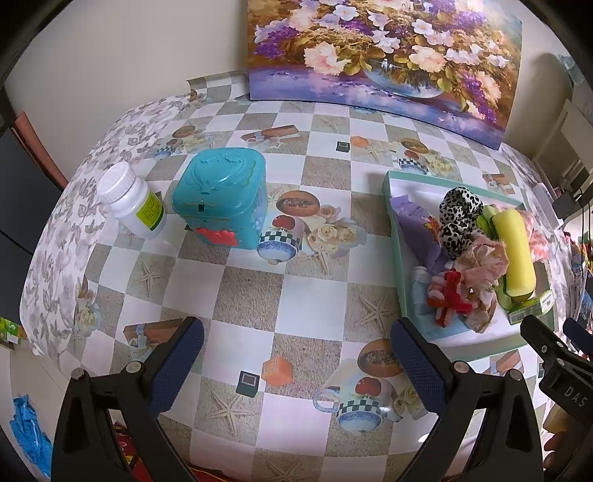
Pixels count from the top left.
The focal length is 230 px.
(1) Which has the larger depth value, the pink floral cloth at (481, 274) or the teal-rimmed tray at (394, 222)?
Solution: The teal-rimmed tray
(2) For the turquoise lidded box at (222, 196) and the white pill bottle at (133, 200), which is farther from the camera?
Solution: The white pill bottle
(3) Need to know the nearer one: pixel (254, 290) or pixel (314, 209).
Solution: Pixel (254, 290)
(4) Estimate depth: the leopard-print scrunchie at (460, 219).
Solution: 20.1 cm
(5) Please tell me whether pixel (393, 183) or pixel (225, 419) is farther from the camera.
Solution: Pixel (393, 183)
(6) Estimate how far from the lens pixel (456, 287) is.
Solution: 17.2 cm
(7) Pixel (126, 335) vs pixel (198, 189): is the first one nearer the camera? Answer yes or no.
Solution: No
